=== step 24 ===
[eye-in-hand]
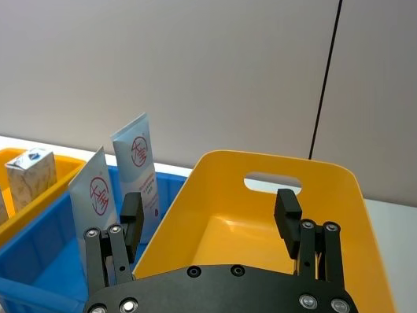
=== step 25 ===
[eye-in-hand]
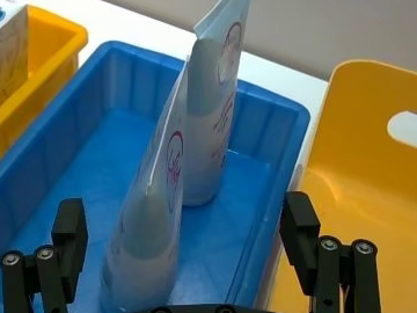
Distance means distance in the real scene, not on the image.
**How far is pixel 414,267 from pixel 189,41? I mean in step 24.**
46.8 cm

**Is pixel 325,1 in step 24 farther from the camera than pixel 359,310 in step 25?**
Yes

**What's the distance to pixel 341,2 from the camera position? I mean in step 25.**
44.8 cm

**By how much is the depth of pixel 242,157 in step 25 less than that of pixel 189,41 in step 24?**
10.8 cm

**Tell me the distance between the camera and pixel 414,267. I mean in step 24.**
41.2 cm

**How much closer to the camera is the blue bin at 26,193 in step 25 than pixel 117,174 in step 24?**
18.6 cm

